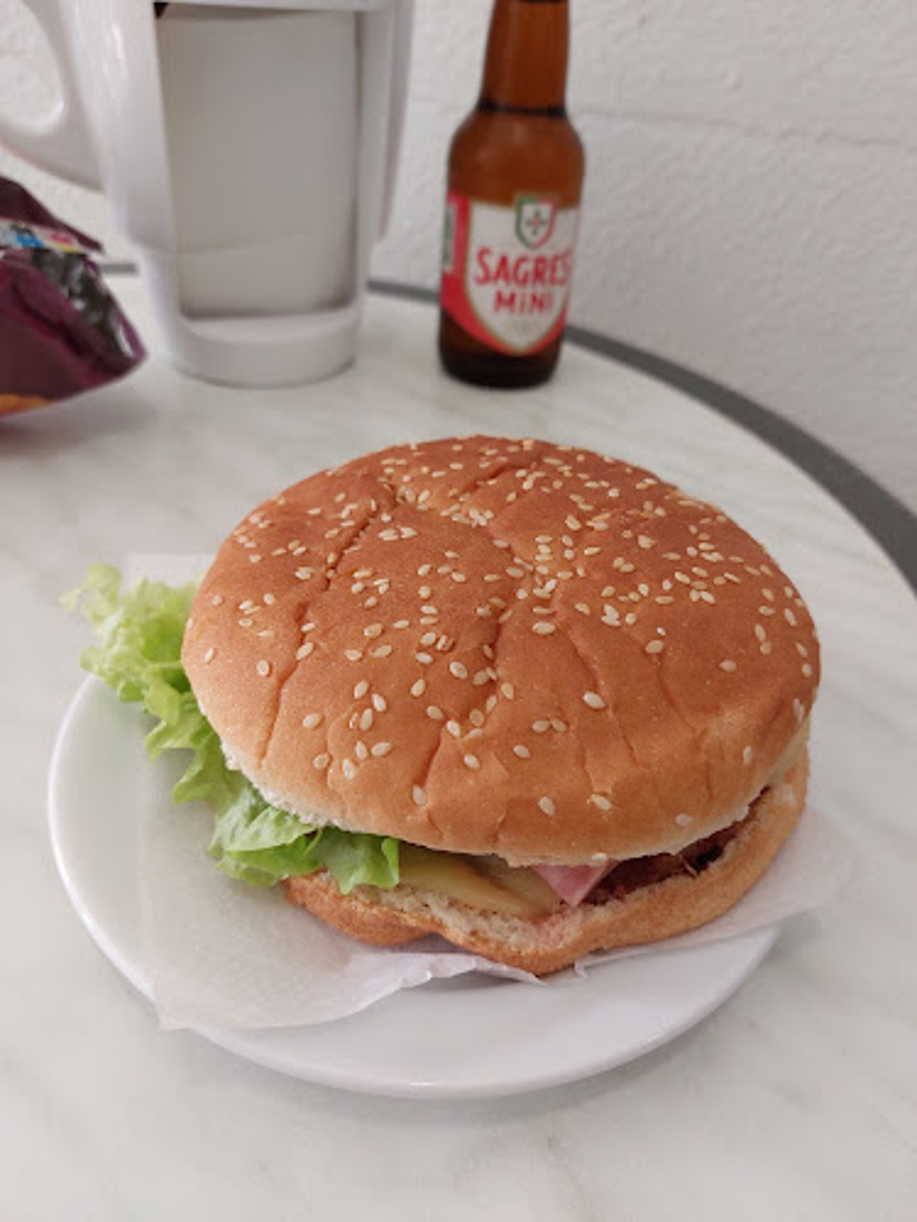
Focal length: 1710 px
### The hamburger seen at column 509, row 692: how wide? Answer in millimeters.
142 mm

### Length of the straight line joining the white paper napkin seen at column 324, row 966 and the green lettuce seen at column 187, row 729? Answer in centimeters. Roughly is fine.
7 cm

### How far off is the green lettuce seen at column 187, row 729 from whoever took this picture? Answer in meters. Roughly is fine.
0.41 m

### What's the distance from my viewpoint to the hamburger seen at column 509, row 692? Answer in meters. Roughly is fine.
0.37 m

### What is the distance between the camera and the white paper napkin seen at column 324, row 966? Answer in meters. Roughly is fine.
0.37 m

